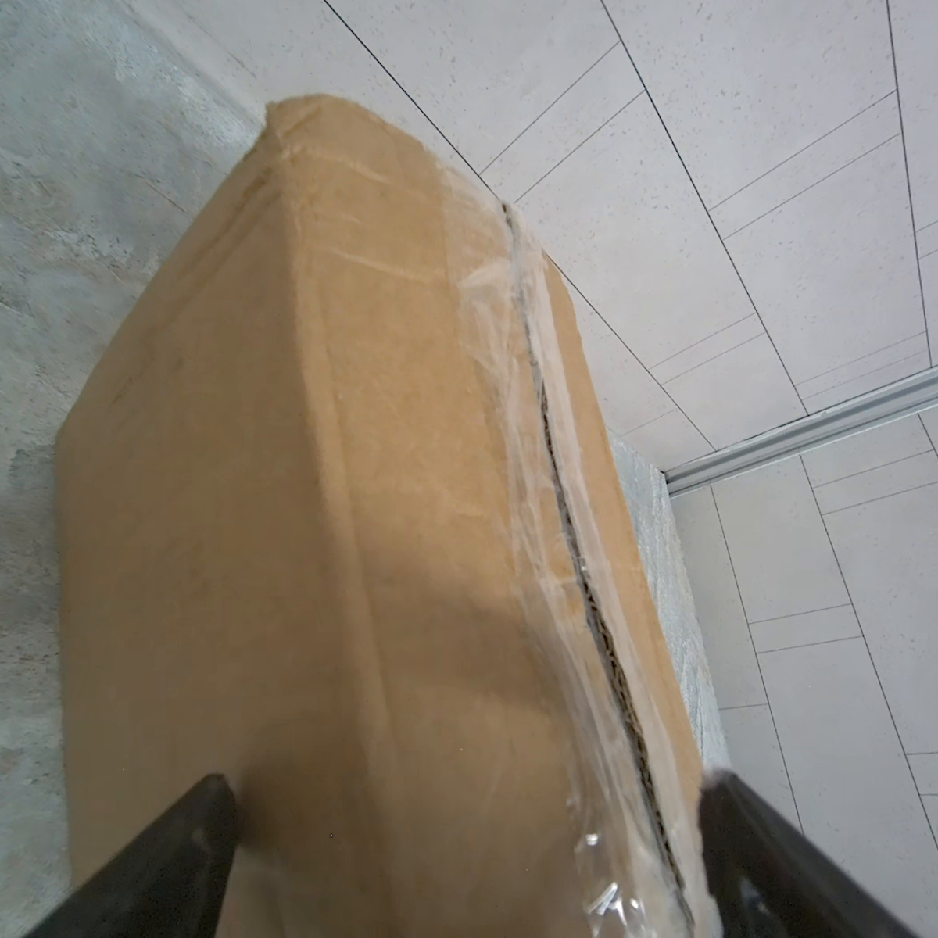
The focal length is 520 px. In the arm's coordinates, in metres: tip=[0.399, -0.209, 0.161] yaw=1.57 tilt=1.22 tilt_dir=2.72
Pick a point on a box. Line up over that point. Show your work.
Box: at (359, 620)
Going straight down, the gripper lands at: (461, 803)
Offset right in the image ~ -0.031 m
Offset up in the image ~ 0.022 m
Image right, in the arm's axes = (cos(yaw), sin(yaw)) = (cos(1.57), sin(1.57)) = (0.001, 1.000)
Image up, in the arm's axes = (-sin(yaw), cos(yaw)) = (-1.000, 0.001)
Move = offset right * image right + offset up * image up = -0.031 * (0.001, 1.000) + 0.022 * (-1.000, 0.001) = (-0.022, -0.031) m
Goal = tip + move = (0.399, -0.209) + (-0.022, -0.031) = (0.377, -0.240) m
Distance to move = sqrt((-0.022)**2 + (-0.031)**2) = 0.038 m
Lined up already (within 0.02 m)? 0.038 >= 0.02, so no
